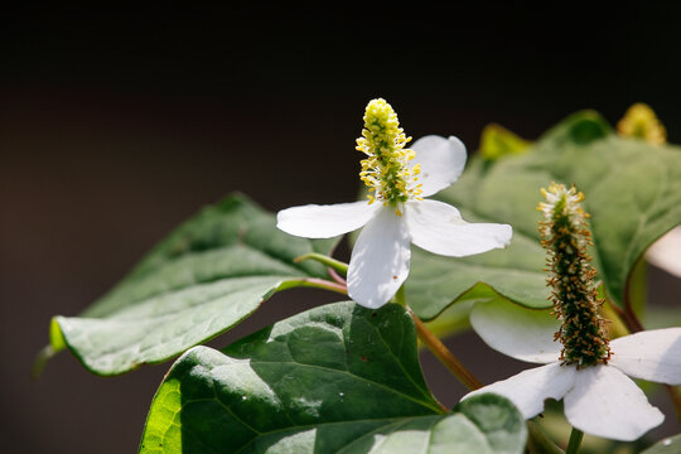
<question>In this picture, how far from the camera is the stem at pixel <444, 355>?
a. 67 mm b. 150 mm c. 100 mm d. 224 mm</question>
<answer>b</answer>
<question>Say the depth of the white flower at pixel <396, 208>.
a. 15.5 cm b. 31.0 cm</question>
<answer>a</answer>
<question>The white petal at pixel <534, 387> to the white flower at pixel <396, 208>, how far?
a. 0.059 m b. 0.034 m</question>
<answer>b</answer>
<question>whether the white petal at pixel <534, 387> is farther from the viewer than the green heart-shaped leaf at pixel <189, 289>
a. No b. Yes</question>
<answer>a</answer>
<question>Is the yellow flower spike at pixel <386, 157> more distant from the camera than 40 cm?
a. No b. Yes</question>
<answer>a</answer>
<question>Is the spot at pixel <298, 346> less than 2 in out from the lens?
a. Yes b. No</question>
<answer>b</answer>
